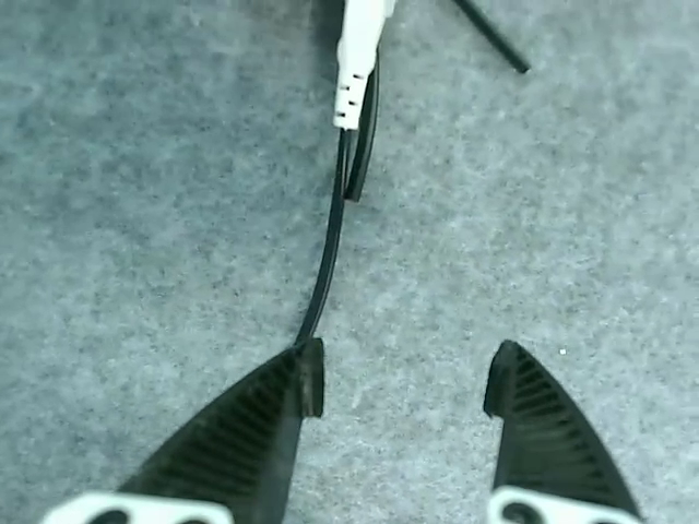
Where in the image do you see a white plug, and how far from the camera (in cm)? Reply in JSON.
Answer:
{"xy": [362, 44], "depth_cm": 13.2}

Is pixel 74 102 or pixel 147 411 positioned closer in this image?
pixel 74 102

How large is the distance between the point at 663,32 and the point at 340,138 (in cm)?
10.6

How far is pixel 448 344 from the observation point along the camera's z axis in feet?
0.561

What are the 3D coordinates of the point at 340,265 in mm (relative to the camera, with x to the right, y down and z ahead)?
(-7, 1, 164)

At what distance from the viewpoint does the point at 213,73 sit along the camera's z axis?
15.2cm

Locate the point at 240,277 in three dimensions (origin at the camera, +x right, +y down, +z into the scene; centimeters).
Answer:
(-4.0, 0.5, 16.4)

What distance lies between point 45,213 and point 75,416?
0.071 metres

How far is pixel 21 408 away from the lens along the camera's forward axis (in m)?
0.172

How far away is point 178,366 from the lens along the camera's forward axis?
0.170m

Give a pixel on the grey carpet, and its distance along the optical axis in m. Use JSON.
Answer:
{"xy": [591, 198], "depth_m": 0.162}

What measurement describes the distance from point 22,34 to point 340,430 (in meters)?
0.163

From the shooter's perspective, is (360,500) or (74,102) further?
(360,500)

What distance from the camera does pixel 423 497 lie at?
18.3cm

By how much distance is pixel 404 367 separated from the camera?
0.565ft

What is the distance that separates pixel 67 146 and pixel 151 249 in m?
0.040

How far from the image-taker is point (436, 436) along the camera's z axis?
0.584ft

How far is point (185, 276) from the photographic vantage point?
16.3 cm
